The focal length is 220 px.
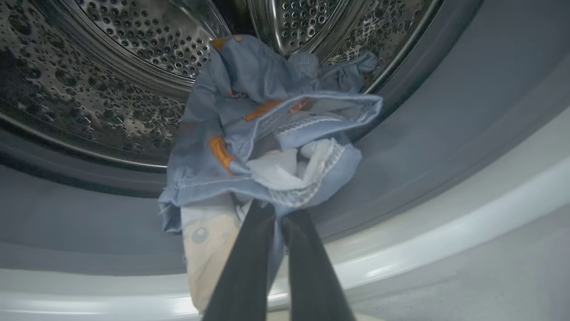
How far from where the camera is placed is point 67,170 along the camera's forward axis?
174 millimetres

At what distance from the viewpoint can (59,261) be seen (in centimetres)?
13.7

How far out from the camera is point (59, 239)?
0.142 metres

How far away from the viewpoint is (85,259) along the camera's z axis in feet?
0.480

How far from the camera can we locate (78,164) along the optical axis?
0.184 meters

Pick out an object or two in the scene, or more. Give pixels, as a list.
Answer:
- steel drum (111,89)
- clothes (267,125)
- grey rubber ring (445,134)

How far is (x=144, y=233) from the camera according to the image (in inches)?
7.00

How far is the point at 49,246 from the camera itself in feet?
0.448

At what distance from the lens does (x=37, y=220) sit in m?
0.138
